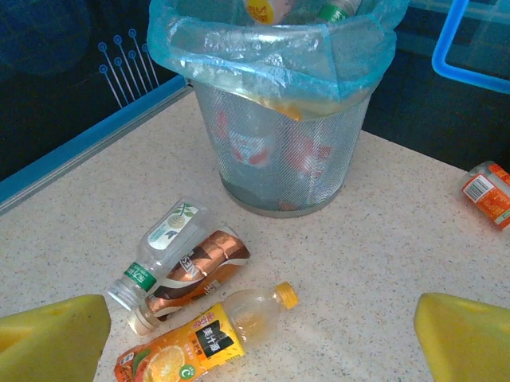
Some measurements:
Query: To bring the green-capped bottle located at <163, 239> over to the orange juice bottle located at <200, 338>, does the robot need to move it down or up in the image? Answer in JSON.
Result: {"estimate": "down"}
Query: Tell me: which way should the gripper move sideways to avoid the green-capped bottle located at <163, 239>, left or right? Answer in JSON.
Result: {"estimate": "right"}
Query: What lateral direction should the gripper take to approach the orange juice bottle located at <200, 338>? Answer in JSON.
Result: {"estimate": "left"}
